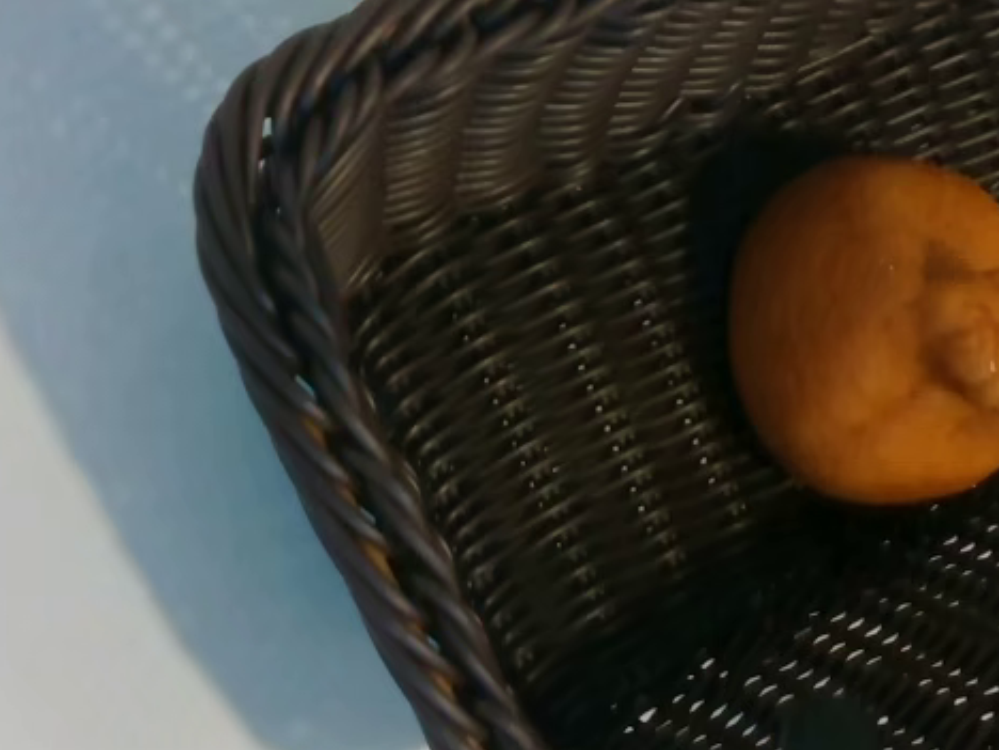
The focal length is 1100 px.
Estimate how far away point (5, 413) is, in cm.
24.7
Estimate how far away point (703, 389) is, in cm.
32.3
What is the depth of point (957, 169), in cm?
35.8
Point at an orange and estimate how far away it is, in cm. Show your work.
Position in the image: (899, 330)
Opposite edges: (811, 171), (969, 489)
Size in the image = sqrt((969 - 811)^2 + (489 - 171)^2) = 355 px
Physical size ≈ 10.1 cm
Depth = focal length * physical size / size in the image = 1100 * 10.1 / 355 = 31.3 cm
